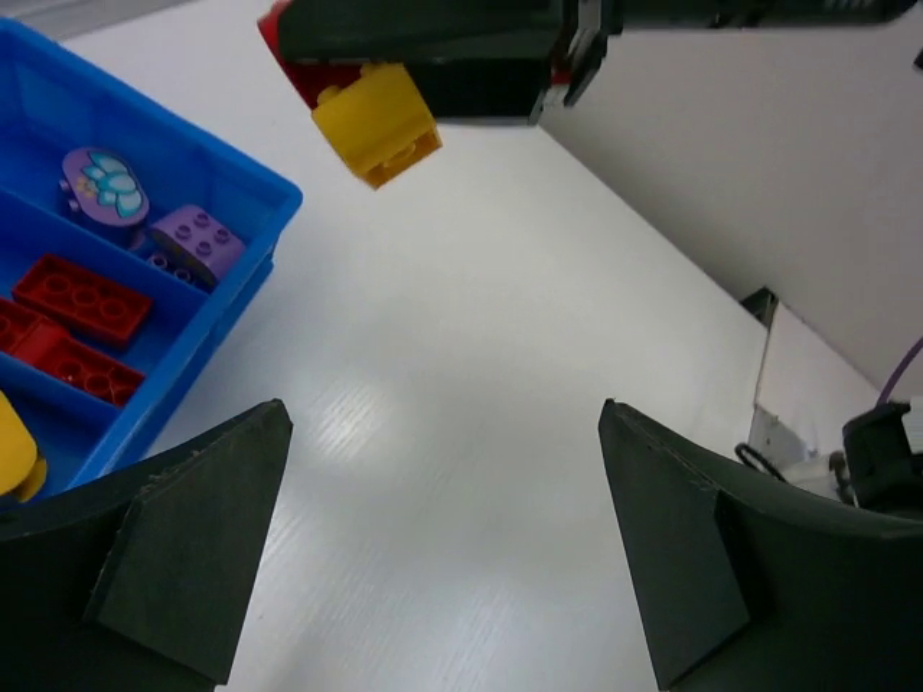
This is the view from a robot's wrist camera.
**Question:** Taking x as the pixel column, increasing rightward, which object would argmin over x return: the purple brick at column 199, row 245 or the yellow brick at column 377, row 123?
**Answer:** the purple brick

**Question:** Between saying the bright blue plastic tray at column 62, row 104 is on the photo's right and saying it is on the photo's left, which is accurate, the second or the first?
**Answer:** the second

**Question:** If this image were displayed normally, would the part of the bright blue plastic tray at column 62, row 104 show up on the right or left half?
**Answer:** left

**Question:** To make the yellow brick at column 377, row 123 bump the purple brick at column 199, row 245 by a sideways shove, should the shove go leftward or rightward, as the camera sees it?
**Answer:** leftward

